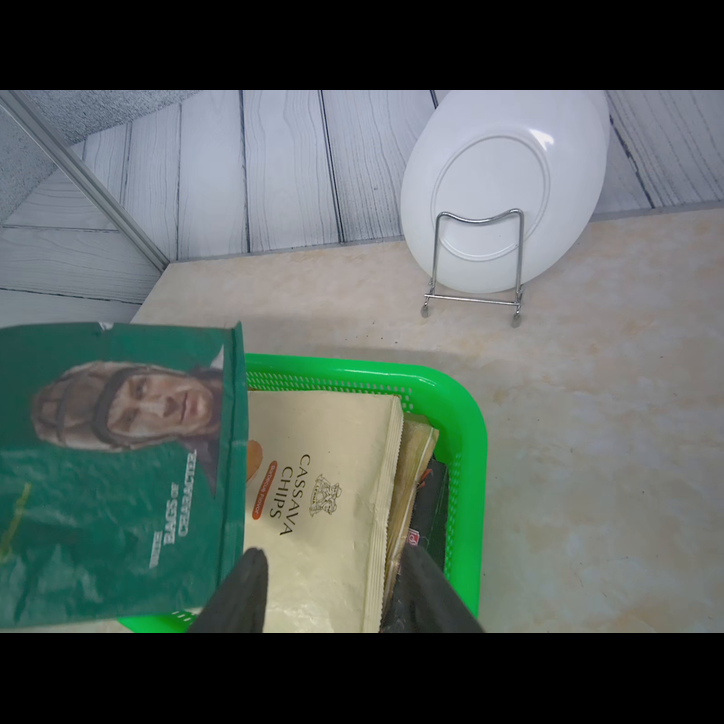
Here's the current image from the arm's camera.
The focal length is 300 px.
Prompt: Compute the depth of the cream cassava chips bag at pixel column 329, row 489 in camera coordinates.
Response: 9.7 inches.

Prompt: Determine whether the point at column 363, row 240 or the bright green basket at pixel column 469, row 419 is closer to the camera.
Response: The bright green basket at pixel column 469, row 419.

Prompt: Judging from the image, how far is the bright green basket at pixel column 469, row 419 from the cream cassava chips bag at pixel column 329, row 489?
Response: 5.1 inches.

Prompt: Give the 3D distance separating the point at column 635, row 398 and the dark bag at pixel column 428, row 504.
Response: 9.7 inches.

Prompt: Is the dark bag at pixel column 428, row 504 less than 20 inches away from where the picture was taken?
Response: Yes.

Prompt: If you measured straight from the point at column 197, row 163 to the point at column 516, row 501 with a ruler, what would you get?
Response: 27.5 inches.

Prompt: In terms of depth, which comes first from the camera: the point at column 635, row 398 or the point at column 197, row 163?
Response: The point at column 635, row 398.

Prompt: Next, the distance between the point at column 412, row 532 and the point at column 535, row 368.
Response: 9.3 inches.

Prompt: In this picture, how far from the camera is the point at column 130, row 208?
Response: 25.8 inches.

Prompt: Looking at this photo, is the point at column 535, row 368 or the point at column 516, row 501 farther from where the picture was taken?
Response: The point at column 535, row 368.

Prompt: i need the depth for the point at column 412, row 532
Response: 9.4 inches.

